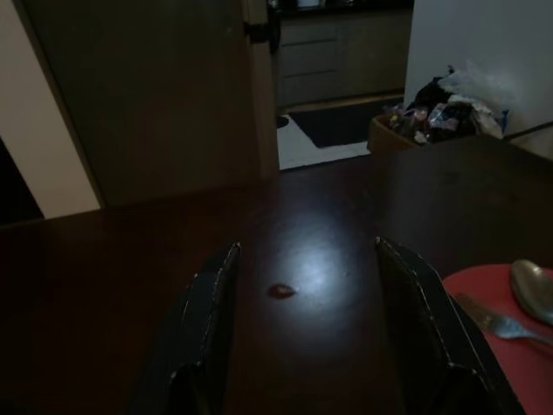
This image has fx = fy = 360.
What is the distance between the camera and the spot at pixel (466, 300)? Measure in inches. 12.7 inches
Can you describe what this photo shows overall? A gripper's two dark fingers reach over a dark, shiny table with a small reddish-brown mark or object between them. A spoon and a fork rest on something flat and red at the right. Behind the table are a door, a doorway to a room with drawers, and a box piled with bags and other items.
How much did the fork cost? The photo can't tell me what the fork cost.
What depth would a depth sensor at the camera report for the spoon seen at (532, 291)? Measure in inches. 12.4 inches
Tell me the distance from the viewpoint to the spot at pixel (21, 148). Measure in inches. 34.3 inches
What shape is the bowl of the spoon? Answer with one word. Oval
